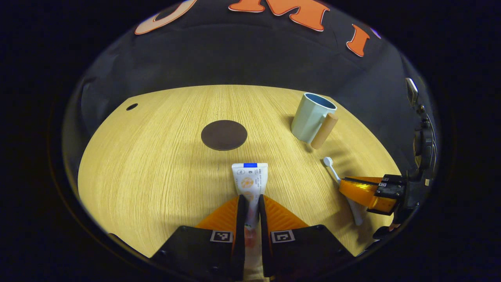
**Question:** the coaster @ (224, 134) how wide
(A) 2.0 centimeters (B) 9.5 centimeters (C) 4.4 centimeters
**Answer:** (B)

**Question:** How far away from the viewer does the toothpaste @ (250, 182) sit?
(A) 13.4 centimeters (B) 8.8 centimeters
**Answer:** (A)

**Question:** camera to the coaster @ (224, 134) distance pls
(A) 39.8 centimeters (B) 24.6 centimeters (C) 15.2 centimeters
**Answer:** (B)

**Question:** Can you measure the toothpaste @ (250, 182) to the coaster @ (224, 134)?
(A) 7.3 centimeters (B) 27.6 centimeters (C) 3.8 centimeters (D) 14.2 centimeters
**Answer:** (D)

